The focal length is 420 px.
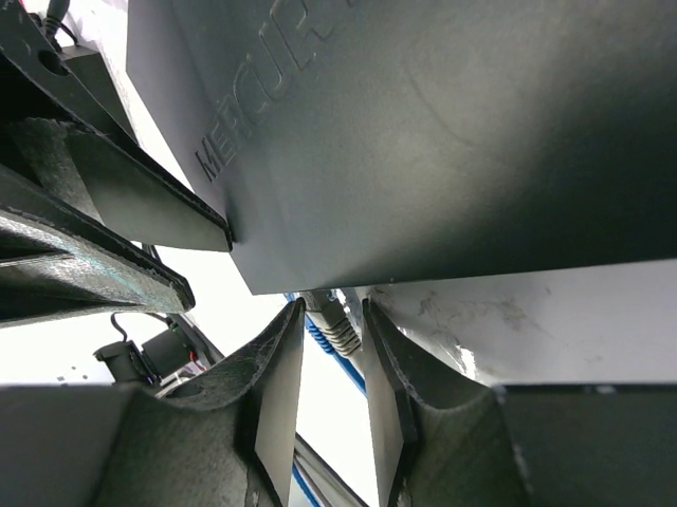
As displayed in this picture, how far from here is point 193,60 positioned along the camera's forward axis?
4.03 inches

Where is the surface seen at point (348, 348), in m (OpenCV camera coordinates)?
(0.004, 0.035, 0.154)

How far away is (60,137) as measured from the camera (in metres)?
0.135

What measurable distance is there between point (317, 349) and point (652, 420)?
192mm

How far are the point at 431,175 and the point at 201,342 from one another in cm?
57.6

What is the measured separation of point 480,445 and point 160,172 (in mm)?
134

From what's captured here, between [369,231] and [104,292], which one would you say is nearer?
[369,231]

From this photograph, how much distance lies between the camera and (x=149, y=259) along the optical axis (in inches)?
4.86

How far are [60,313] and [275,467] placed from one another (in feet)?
0.316

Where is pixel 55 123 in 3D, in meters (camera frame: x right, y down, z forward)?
(-0.091, -0.043, 0.132)

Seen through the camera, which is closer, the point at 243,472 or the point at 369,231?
the point at 243,472

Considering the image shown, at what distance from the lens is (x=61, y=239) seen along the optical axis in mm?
115

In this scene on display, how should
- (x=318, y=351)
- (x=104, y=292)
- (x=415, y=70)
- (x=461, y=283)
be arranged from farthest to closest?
1. (x=318, y=351)
2. (x=104, y=292)
3. (x=461, y=283)
4. (x=415, y=70)

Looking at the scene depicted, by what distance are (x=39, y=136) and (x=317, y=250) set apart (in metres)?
0.108

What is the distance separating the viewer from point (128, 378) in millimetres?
557

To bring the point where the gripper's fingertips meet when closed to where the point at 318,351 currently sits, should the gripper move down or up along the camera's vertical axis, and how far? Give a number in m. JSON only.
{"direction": "down", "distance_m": 0.030}

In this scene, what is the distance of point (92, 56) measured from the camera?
0.264m

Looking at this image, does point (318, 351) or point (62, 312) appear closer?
point (62, 312)

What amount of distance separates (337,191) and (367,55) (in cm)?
2.9

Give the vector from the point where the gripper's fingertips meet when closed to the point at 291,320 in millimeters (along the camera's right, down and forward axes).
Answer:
(-11, -1, -26)

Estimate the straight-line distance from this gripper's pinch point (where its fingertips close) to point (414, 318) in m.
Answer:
0.032

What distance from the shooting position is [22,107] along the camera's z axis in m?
0.132

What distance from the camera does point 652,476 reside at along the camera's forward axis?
0.029 m

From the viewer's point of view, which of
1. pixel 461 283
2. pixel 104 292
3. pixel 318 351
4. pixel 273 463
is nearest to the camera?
pixel 273 463

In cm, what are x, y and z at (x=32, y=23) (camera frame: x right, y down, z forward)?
(-10.0, -7.6, 13.5)

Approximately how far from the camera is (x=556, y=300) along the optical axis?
0.280 ft

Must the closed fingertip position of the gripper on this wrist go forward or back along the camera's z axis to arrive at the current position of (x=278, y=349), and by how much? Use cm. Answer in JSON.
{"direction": "back", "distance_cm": 5.0}
